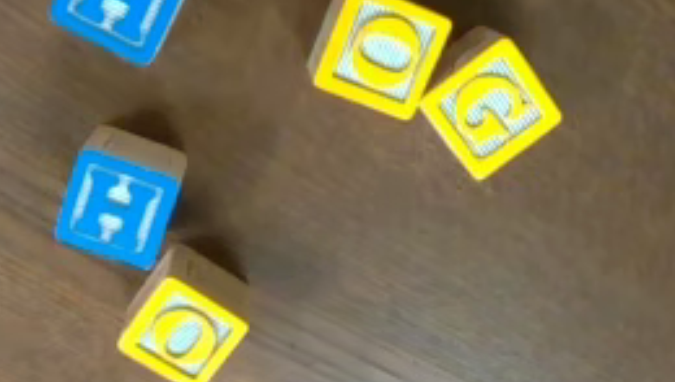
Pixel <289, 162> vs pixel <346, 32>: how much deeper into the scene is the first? 1.7 inches
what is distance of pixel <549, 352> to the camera 11.9 inches
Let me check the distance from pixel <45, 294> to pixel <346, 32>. 5.4 inches
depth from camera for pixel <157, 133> 10.6 inches
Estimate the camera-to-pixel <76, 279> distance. 11.0 inches
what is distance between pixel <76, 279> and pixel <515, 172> 5.9 inches
